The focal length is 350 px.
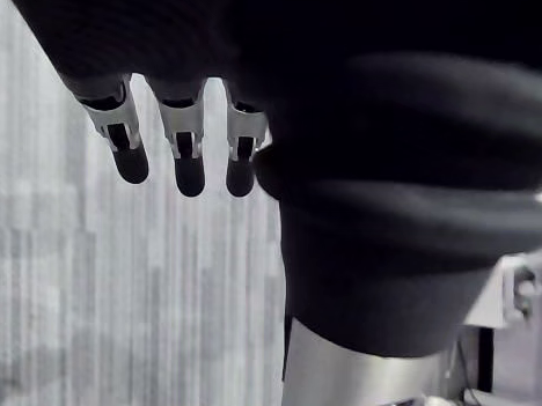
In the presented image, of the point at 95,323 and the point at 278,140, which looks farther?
the point at 95,323

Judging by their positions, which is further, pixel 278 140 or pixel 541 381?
pixel 541 381

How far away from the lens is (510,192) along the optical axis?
60 millimetres

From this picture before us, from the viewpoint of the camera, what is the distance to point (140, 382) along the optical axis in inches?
23.48

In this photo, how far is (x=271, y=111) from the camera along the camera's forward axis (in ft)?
0.216

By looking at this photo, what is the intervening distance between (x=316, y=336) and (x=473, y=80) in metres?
0.062

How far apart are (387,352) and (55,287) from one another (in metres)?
0.593

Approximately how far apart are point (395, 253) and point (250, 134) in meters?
0.100

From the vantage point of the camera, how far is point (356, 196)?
0.058m

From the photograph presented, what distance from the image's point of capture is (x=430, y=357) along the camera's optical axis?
3.27 inches

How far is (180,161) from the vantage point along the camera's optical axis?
17.0 cm

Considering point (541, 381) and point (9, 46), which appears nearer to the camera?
point (9, 46)

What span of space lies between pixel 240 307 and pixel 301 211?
704mm

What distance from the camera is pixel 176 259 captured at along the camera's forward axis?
0.657 meters

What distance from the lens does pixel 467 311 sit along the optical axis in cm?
8.0

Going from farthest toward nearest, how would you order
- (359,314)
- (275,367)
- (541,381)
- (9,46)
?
(541,381) → (275,367) → (9,46) → (359,314)

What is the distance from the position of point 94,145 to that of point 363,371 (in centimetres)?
61.0

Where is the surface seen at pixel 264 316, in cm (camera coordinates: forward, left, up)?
(76.4, 1.4, -25.5)

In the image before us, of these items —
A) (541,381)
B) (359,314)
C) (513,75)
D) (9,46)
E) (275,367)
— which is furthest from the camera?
(541,381)

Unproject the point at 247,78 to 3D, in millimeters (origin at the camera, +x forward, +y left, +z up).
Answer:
(62, 4, 21)

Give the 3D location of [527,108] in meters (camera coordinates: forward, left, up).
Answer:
(0.051, -0.035, 0.013)

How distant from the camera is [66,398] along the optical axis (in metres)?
0.524

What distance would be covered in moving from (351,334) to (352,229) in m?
0.032
